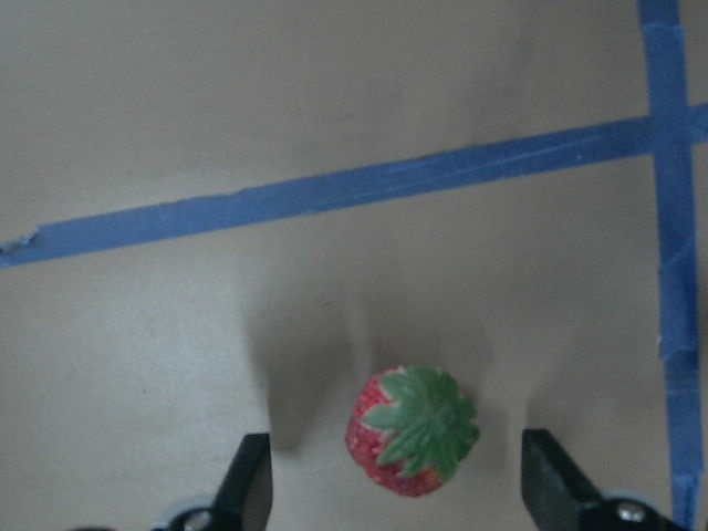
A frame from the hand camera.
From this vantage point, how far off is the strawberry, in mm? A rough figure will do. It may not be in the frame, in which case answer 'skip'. Somewhere near 122 mm.
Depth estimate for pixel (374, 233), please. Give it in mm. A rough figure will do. The camera is 144 mm from pixel (374, 233).
